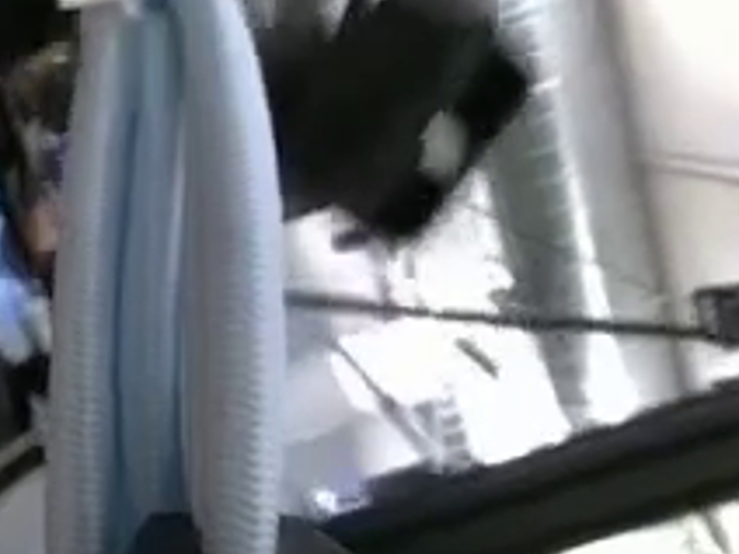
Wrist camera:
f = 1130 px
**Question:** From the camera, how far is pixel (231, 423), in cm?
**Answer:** 9.3 cm

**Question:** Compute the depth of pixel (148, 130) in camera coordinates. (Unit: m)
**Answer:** 0.103 m

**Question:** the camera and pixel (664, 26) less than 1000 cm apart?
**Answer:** Yes

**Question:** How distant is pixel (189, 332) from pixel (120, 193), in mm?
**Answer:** 15 mm

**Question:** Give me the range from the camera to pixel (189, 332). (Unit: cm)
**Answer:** 9.6 cm

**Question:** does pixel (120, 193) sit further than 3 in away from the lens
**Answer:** Yes

